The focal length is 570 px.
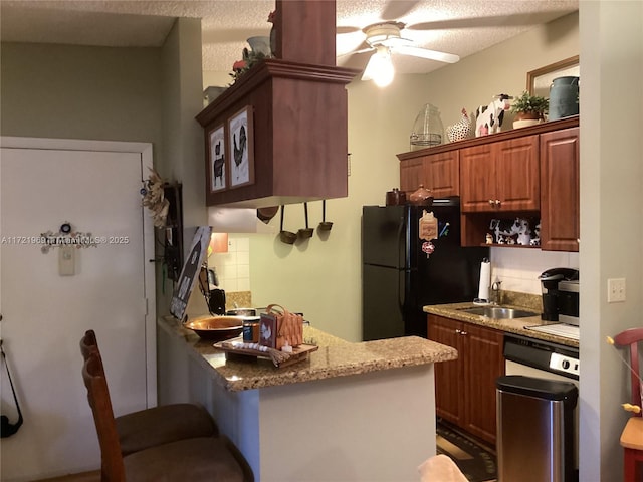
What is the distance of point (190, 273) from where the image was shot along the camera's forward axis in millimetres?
2727

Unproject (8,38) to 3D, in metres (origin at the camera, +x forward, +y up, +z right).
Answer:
(3.25, 1.16, -1.79)

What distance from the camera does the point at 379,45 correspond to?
333 centimetres

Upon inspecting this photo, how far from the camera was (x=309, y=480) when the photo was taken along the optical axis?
2029 mm

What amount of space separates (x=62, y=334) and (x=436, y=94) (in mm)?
3340

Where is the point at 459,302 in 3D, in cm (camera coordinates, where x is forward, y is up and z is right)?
(421, -46, 102)

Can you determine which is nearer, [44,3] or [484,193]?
[44,3]

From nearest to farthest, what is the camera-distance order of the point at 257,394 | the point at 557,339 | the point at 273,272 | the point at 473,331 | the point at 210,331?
the point at 257,394 < the point at 210,331 < the point at 557,339 < the point at 473,331 < the point at 273,272

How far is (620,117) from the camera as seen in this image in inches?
100

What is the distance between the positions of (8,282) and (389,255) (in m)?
2.51

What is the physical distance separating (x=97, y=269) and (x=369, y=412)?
214 cm

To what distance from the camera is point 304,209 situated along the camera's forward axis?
4.43 meters

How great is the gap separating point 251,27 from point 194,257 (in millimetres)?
1413

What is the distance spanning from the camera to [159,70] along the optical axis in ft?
11.8

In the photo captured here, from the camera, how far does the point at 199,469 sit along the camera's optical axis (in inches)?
81.3

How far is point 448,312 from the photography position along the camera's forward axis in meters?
3.85

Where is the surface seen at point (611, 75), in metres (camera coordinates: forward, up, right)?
(2.52, 0.73, 1.28)

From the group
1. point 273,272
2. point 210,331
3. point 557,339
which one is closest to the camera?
point 210,331

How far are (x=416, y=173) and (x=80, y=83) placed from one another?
2511mm

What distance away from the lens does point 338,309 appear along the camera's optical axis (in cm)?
461

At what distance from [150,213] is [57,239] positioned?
2.02ft

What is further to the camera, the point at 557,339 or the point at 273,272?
the point at 273,272

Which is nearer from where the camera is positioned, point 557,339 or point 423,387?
point 423,387
